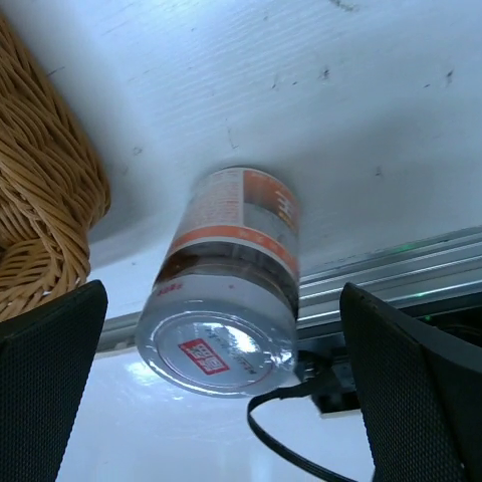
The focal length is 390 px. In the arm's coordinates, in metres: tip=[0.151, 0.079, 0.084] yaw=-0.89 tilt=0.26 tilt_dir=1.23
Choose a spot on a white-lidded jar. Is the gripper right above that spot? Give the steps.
White-lidded jar: pixel (217, 330)
Where the gripper would land: (222, 290)
Gap right in the image ≈ 0.001 m
Gap up in the image ≈ -0.002 m
Image right, in the arm's axes = (cos(yaw), sin(yaw)) = (cos(-0.89), sin(-0.89)) = (0.629, -0.777)
Image up, in the arm's axes = (-sin(yaw), cos(yaw)) = (0.777, 0.629)
Move = gap right × image right + gap up × image up = 0.001 × (0.629, -0.777) + (-0.002) × (0.777, 0.629) = (-0.001, -0.002) m
Goal = tip + move = (0.151, 0.079) + (-0.001, -0.002) = (0.150, 0.077) m
Distance to move = √((-0.001)² + (-0.002)²) = 0.002 m
Lined up (within 0.02 m)? 0.002 < 0.02, so yes
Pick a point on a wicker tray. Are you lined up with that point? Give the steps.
Wicker tray: pixel (12, 183)
Where the gripper would land: (222, 290)
Gap right in the image ≈ -0.083 m
Gap up in the image ≈ 0.033 m
Image right, in the arm's axes = (cos(yaw), sin(yaw)) = (cos(-0.89), sin(-0.89)) = (0.629, -0.777)
Image up, in the arm's axes = (-sin(yaw), cos(yaw)) = (0.777, 0.629)
Move = gap right × image right + gap up × image up = -0.083 × (0.629, -0.777) + 0.033 × (0.777, 0.629) = (-0.027, 0.085) m
Goal = tip + move = (0.151, 0.079) + (-0.027, 0.085) = (0.124, 0.164) m
Distance to move = √((-0.027)² + 0.085²) = 0.089 m
Lined up (within 0.02 m)? 0.089 ≥ 0.02, so no
